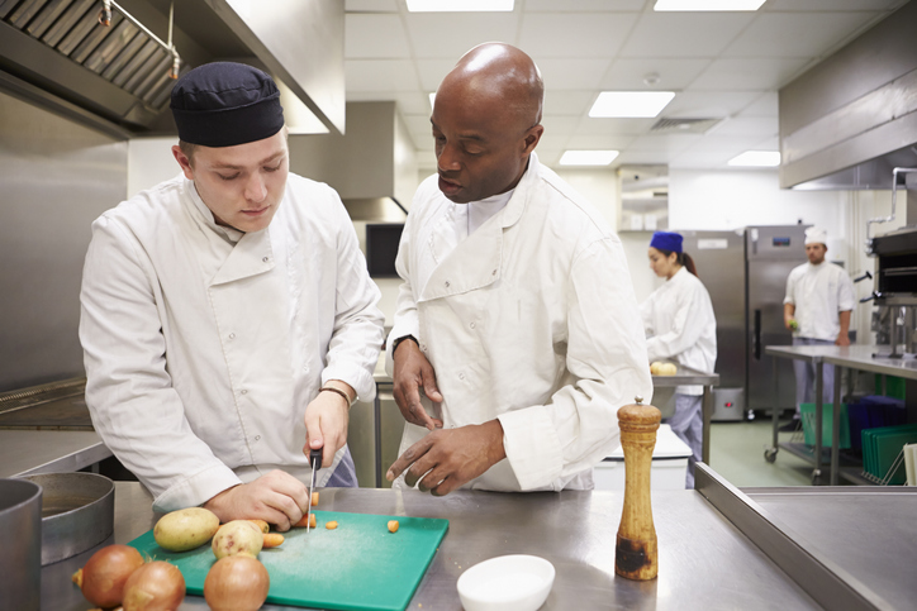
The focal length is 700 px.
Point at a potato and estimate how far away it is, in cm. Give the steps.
Position in the image: (185, 529)
Edge pixels: (155, 536), (218, 520)
Size in the image = sqrt((218 - 155)^2 + (536 - 520)^2) = 65 px
Real size ≈ 8.7 cm
Distance from the camera = focal length * real size / size in the image = 700 * 8.7 / 65 = 93.7 cm
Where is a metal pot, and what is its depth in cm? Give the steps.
Position in the image: (74, 512)
Edge pixels: (57, 561), (88, 473)
Size in the image = sqrt((88 - 57)^2 + (561 - 473)^2) = 93 px
Real size ≈ 12.8 cm
Distance from the camera = focal length * real size / size in the image = 700 * 12.8 / 93 = 96.3 cm
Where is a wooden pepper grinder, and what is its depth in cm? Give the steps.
Position in the image: (637, 493)
Edge pixels: (636, 578), (638, 397)
Size in the image = sqrt((638 - 636)^2 + (578 - 397)^2) = 181 px
Real size ≈ 22.1 cm
Distance from the camera = focal length * real size / size in the image = 700 * 22.1 / 181 = 85.5 cm
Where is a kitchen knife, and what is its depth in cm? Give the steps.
Position in the image: (312, 483)
Edge pixels: (307, 531), (317, 449)
Size in the image = sqrt((317 - 307)^2 + (531 - 449)^2) = 83 px
Real size ≈ 12.7 cm
Distance from the camera = focal length * real size / size in the image = 700 * 12.7 / 83 = 107.1 cm
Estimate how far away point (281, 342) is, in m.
1.213
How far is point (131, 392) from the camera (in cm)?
105.7
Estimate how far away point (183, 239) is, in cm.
116.3
